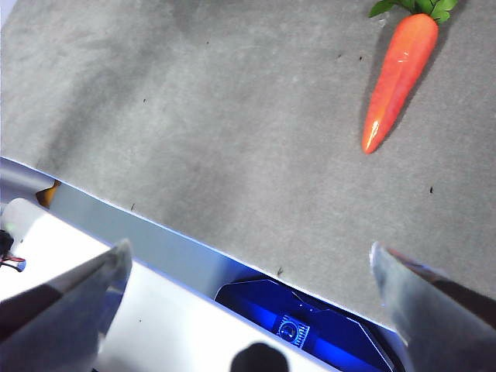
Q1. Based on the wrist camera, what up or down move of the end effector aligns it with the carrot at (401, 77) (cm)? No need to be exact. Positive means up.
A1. 5

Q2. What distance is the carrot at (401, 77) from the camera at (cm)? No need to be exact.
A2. 33

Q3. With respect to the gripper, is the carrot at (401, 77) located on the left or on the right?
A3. right

